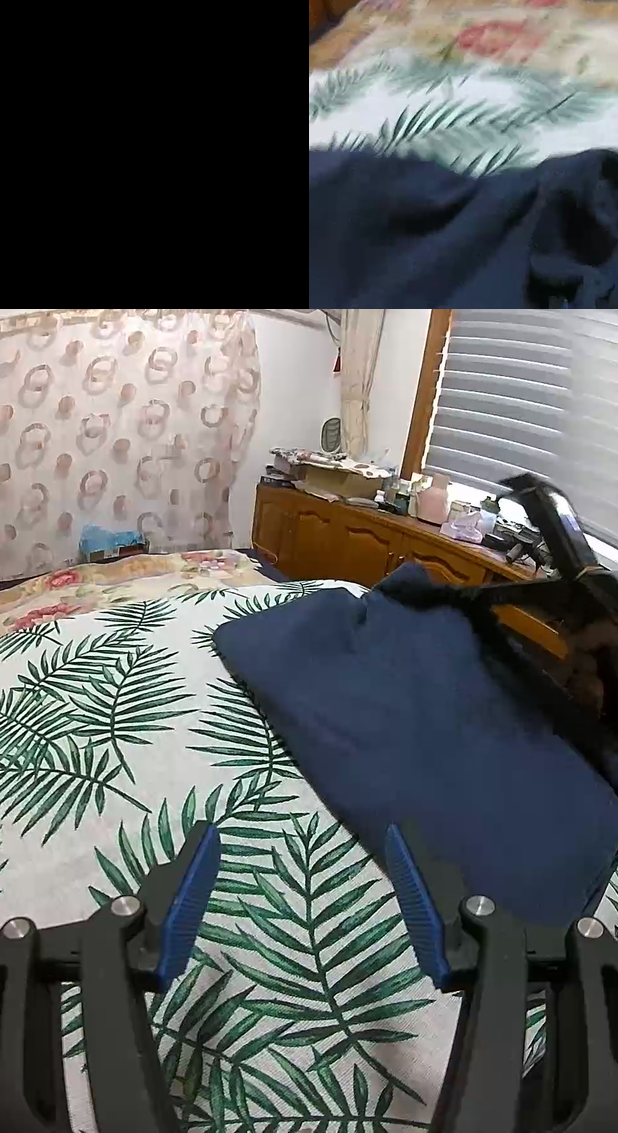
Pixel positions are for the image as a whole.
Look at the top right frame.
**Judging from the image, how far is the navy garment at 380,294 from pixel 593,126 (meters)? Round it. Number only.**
0.17

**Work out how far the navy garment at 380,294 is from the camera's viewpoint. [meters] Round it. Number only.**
0.14

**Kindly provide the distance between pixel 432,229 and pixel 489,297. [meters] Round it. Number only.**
0.04

